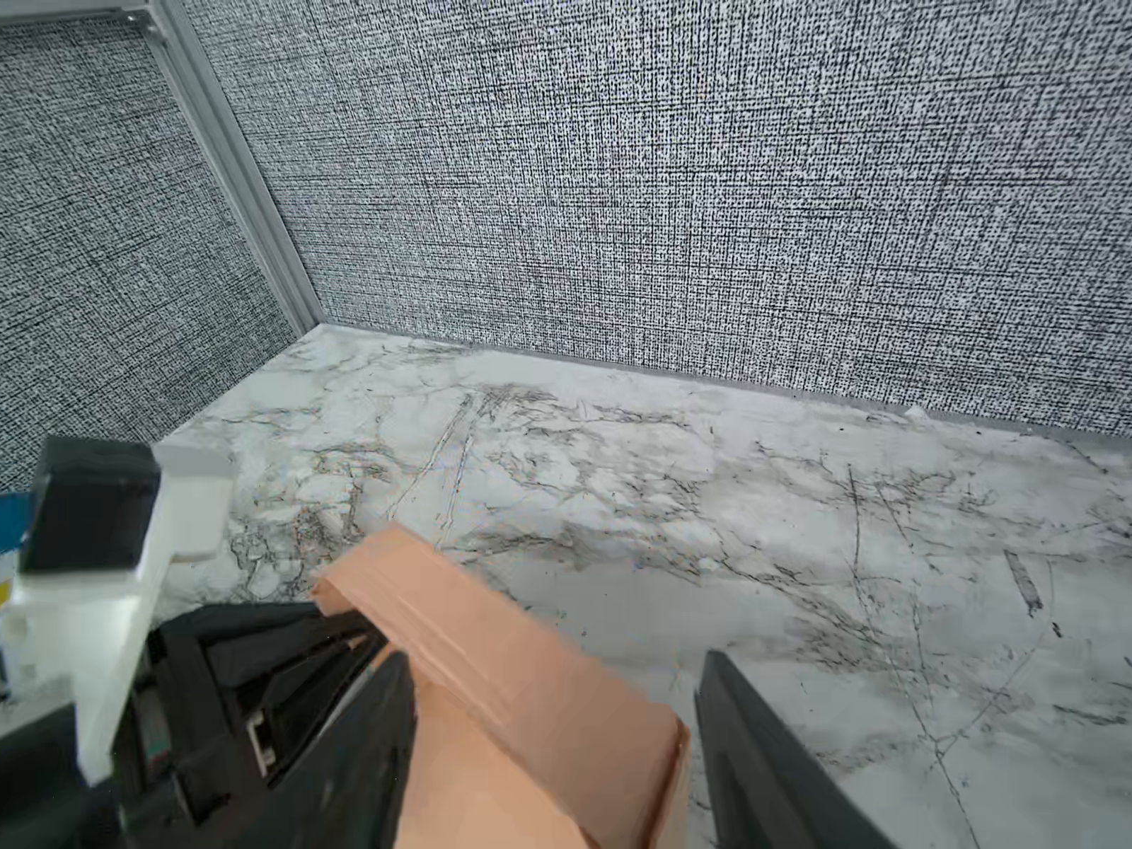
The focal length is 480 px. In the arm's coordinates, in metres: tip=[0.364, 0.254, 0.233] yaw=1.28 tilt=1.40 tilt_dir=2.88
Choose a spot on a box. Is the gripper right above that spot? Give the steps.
Box: pixel (547, 755)
Spot straight below the gripper: (584, 786)
Offset right in the image ~ -0.010 m
Offset up in the image ~ 0.008 m
Image right, in the arm's axes = (cos(yaw), sin(yaw)) = (cos(1.28), sin(1.28)) = (0.287, 0.958)
Image up, in the arm's axes = (-sin(yaw), cos(yaw)) = (-0.958, 0.287)
Move = offset right * image right + offset up * image up = -0.010 * (0.287, 0.958) + 0.008 * (-0.958, 0.287) = (-0.011, -0.007) m
New position = tip + move = (0.364, 0.254) + (-0.011, -0.007) = (0.353, 0.247) m
Distance to move = sqrt((-0.011)**2 + (-0.007)**2) = 0.013 m
Lined up (within 0.02 m)? 0.013 < 0.02, so yes
